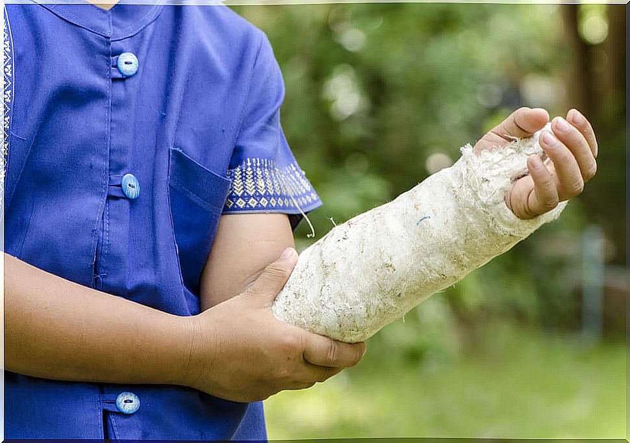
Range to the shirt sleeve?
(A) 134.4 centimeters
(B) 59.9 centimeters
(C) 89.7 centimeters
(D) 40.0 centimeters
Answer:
(C) 89.7 centimeters
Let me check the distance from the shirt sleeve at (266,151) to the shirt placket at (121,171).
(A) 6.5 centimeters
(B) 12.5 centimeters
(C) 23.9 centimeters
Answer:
(B) 12.5 centimeters
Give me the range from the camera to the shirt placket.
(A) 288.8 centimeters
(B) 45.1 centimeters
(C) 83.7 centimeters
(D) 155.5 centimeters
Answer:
(C) 83.7 centimeters
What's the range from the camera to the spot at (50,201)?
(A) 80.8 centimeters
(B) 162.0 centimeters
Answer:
(A) 80.8 centimeters
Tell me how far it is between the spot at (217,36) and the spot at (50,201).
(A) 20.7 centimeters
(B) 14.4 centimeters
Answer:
(A) 20.7 centimeters
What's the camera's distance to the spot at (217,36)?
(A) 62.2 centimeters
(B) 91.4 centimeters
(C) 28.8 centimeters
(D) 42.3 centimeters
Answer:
(B) 91.4 centimeters
